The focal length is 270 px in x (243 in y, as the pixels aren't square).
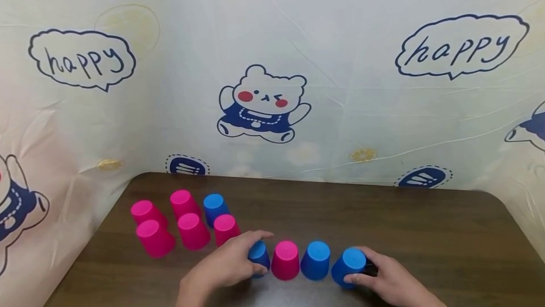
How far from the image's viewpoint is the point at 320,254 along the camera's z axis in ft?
1.614

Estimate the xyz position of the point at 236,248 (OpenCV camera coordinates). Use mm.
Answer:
(-57, 168, 425)

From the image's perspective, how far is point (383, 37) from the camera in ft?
1.329

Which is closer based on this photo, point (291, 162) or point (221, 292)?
point (221, 292)

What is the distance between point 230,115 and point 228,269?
0.331 meters

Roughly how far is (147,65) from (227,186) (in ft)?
1.278

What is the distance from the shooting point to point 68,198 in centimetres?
60.6

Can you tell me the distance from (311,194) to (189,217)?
0.328 meters

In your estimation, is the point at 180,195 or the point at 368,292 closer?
the point at 368,292

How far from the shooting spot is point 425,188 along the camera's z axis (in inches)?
28.56

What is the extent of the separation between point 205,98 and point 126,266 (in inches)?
16.67

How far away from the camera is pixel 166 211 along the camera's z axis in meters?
0.655

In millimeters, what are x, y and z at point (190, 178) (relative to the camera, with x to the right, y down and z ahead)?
(-237, 79, 776)

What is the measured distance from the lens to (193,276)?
39.5cm

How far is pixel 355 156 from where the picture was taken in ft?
2.090

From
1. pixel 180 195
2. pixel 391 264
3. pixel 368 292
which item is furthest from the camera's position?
pixel 180 195

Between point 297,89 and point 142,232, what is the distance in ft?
1.436

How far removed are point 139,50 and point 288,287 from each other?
55.0 cm

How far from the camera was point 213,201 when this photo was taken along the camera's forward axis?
595mm

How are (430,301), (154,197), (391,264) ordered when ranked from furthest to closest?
1. (154,197)
2. (391,264)
3. (430,301)

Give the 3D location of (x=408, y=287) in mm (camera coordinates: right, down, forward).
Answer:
(218, 239, 417)

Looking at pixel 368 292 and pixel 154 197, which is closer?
pixel 368 292

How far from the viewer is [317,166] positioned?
0.686m
